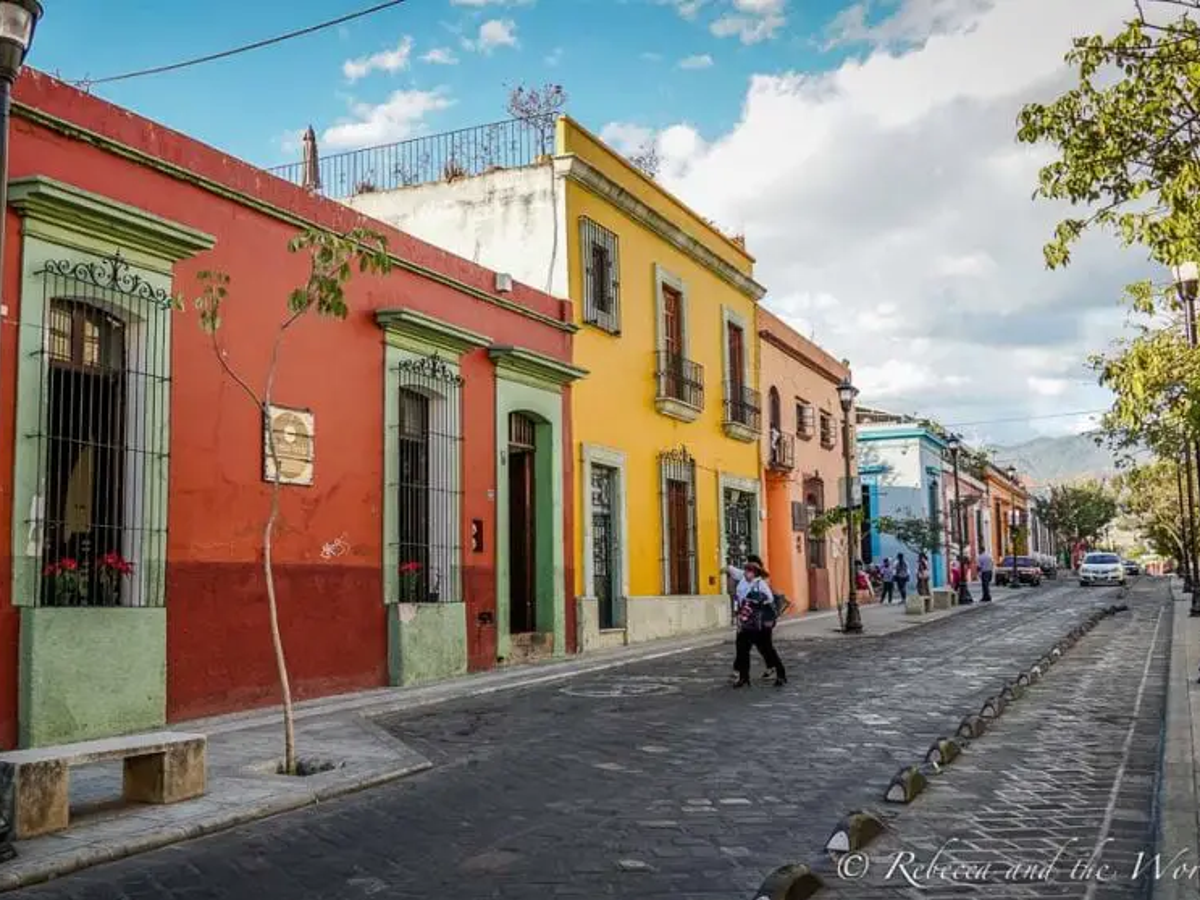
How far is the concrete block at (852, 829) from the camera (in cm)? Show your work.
Opposite edges: (828, 853), (876, 813)
Actual span ~ 29.2 cm
Span in the image = sqrt((876 - 828)**2 + (853 - 813)**2) = 62 px
Focal length ~ 1110 px
Distance from the camera = focal length * actual span / span in the image = 1110 * 29.2 / 62 = 522.8 cm
